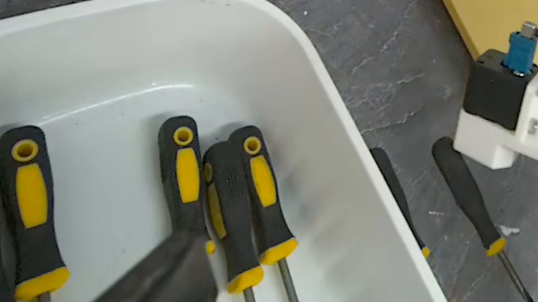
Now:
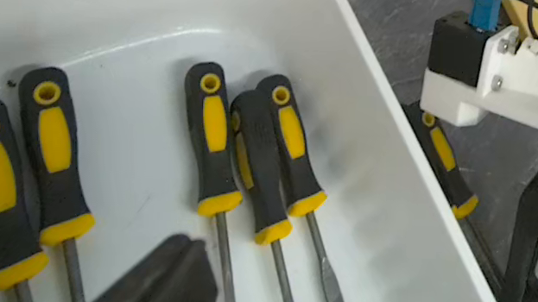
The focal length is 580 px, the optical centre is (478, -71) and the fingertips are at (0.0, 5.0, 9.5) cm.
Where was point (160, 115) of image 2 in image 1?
[134, 169]
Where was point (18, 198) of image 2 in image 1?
out of view
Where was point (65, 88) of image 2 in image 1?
[42, 145]
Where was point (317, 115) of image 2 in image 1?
[288, 163]
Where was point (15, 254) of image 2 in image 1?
out of view
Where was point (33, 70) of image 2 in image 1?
[11, 129]
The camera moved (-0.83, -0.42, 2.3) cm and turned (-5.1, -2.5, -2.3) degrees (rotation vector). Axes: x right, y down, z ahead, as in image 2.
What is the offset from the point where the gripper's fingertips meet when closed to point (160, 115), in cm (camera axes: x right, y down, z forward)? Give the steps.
In image 1: (134, 169)
Lens distortion: small, but non-square pixels can throw off triangulation
Depth by eye ≈ 25.4 cm
Right of the camera ≈ -13.9 cm
Down from the camera ≈ 7.7 cm
From the fingertips = (right, down, depth) - fingertips = (-13.9, 7.7, 25.4) - (0.0, 5.0, 9.5) = (-13.9, 2.7, 15.9) cm
If I closed now, would that point be between the fingertips? no
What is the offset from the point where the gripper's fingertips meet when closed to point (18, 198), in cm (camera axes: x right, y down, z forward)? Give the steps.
In image 1: out of view, so can't triangulate
Depth by eye ≈ 20.2 cm
Right of the camera ≈ -16.1 cm
Down from the camera ≈ 8.8 cm
From the fingertips = (right, down, depth) - fingertips = (-16.1, 8.8, 20.2) - (0.0, 5.0, 9.5) = (-16.1, 3.8, 10.7) cm
If I closed now, would that point be between the fingertips? no
